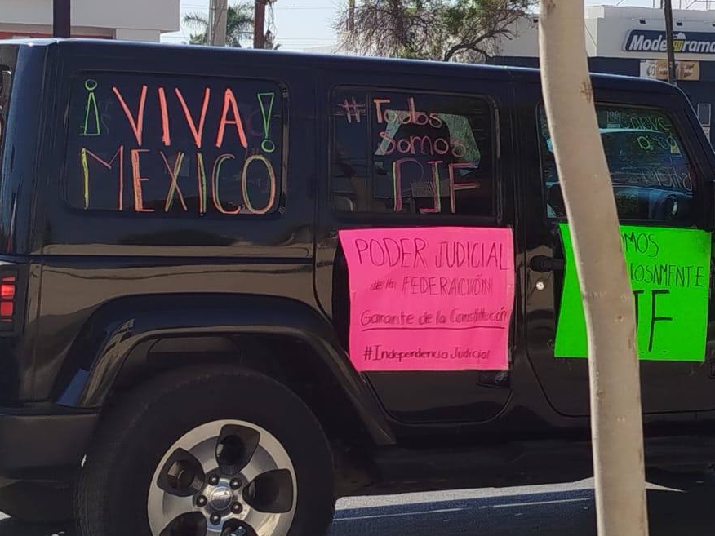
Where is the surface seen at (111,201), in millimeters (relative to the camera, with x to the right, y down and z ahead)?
(-845, -227, 4636)

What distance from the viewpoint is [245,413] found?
4.66m

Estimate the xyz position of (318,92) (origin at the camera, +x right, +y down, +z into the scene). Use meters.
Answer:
(-0.14, -0.65, 5.01)

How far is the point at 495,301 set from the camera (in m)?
5.17

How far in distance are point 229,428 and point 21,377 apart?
0.72 meters

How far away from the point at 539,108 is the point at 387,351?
1190 mm

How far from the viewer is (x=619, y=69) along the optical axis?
163 feet

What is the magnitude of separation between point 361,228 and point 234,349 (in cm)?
64

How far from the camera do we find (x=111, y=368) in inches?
177

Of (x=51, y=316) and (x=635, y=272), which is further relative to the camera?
(x=635, y=272)

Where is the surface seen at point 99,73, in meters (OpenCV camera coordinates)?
(-0.90, -0.68, 4.68)

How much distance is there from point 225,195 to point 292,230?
0.89 feet

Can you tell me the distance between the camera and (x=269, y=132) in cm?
492

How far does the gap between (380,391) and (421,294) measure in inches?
15.4

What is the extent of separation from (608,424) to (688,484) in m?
4.65

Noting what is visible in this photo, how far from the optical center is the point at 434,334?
506 centimetres

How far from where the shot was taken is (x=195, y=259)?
15.4 ft

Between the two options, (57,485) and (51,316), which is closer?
(51,316)

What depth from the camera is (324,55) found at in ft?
16.8

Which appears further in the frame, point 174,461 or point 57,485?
point 57,485

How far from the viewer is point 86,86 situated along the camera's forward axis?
15.3 ft
